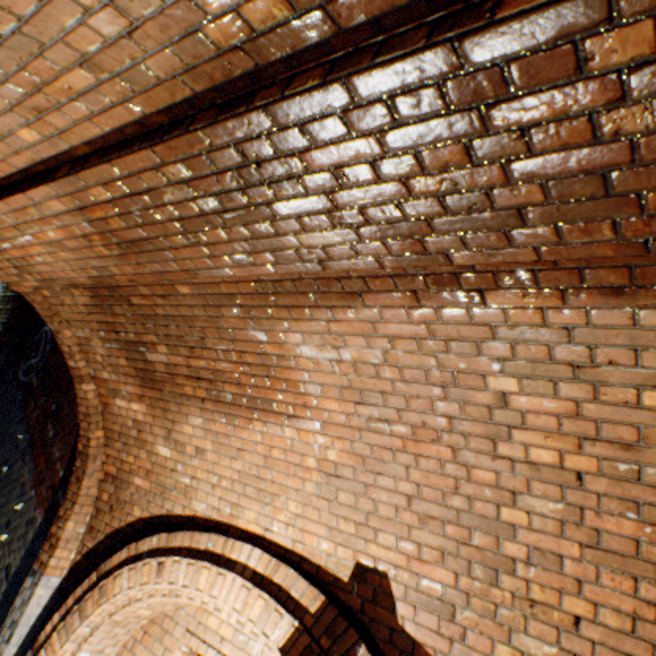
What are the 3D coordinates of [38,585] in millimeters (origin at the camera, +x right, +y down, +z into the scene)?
(-2838, 2542, 4889)

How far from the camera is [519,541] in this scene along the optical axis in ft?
8.20

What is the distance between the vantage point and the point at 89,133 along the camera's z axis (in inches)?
86.7

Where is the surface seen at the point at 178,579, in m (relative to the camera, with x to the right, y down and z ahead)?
(-1.14, 1.94, 3.81)

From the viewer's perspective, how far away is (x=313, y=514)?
343 centimetres

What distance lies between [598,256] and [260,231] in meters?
1.30

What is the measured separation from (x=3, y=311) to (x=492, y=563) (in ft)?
35.7

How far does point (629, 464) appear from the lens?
6.84 feet

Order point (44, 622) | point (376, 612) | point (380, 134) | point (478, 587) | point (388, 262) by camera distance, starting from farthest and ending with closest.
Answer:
point (44, 622)
point (376, 612)
point (478, 587)
point (388, 262)
point (380, 134)

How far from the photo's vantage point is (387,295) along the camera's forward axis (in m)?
2.39

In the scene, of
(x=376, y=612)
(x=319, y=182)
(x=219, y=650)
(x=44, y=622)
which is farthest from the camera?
(x=44, y=622)

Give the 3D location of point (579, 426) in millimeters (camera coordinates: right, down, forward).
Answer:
(1098, 435, 2161)

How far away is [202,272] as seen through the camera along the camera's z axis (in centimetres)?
281

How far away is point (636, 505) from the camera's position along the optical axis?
2.12m

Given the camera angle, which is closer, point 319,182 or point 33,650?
point 319,182

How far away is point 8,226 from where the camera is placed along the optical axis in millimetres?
3308

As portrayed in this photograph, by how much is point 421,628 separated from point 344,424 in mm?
1249

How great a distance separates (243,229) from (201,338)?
5.31 ft

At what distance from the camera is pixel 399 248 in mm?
1922

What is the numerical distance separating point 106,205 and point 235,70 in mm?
1243

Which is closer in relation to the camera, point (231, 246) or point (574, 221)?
point (574, 221)

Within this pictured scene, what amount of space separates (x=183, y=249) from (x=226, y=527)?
7.95 ft

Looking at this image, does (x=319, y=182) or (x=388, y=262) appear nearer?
(x=319, y=182)
